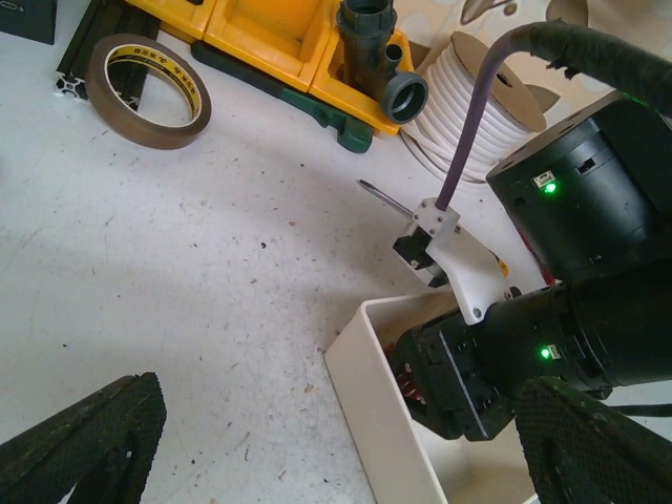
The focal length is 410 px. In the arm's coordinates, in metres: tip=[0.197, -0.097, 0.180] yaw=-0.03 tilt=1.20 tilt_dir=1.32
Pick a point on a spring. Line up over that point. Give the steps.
Spring: at (412, 394)
Going straight down, the gripper lands: below the picture
Offset right in the picture ≈ 0.114 m
Offset up in the picture ≈ 0.065 m
Picture right, in the arm's axes = (cos(yaw), sin(yaw)) = (cos(-0.03), sin(-0.03)) = (1.000, -0.030)
Picture up, in the arm's axes = (-sin(yaw), cos(yaw)) = (0.030, 1.000)
Move = offset right × picture right + offset up × picture up = 0.114 × (1.000, -0.030) + 0.065 × (0.030, 1.000) = (0.116, 0.062) m
New position = tip + move = (0.197, -0.097) + (0.116, 0.062) = (0.313, -0.035) m
Length of the move = √(0.116² + 0.062²) = 0.132 m
Lined up before the move (within 0.02 m)? 0.132 ≥ 0.02, so no
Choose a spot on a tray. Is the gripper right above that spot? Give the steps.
Tray: at (368, 389)
Going straight down, the gripper lands: below the picture
Offset right in the picture ≈ 0.089 m
Offset up in the picture ≈ 0.069 m
Picture right, in the arm's axes = (cos(yaw), sin(yaw)) = (cos(-0.03), sin(-0.03)) = (1.000, -0.030)
Picture up, in the arm's axes = (-sin(yaw), cos(yaw)) = (0.030, 1.000)
Move = offset right × picture right + offset up × picture up = 0.089 × (1.000, -0.030) + 0.069 × (0.030, 1.000) = (0.091, 0.066) m
New position = tip + move = (0.197, -0.097) + (0.091, 0.066) = (0.288, -0.031) m
Length of the move = √(0.091² + 0.066²) = 0.112 m
Lined up (within 0.02 m)? 0.112 ≥ 0.02, so no
